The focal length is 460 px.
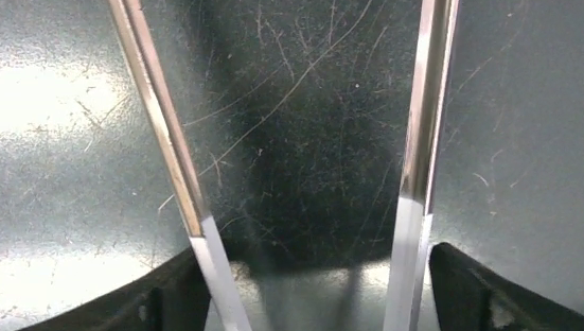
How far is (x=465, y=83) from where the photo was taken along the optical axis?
0.14 meters

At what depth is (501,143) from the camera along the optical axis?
150 mm

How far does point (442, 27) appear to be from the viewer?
5.37 inches

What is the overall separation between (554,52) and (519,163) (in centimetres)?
3.7

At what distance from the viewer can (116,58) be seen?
5.43 inches

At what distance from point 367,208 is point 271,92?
0.05 metres

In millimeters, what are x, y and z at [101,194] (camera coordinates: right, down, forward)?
(-59, 9, 147)

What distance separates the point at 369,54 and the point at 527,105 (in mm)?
56

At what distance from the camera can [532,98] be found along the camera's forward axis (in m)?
0.15

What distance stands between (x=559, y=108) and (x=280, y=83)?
0.304 feet

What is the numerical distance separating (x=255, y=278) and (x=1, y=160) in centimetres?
8.6

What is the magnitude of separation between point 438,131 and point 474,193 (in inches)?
1.12

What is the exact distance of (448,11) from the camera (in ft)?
0.45

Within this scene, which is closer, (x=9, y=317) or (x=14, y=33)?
(x=14, y=33)

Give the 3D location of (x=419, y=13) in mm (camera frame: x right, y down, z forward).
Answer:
(38, -45, 139)

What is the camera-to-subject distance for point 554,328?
0.07m

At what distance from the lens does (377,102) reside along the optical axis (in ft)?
0.47

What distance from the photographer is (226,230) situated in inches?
5.99

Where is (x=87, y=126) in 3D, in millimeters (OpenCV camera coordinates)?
(-61, -11, 142)
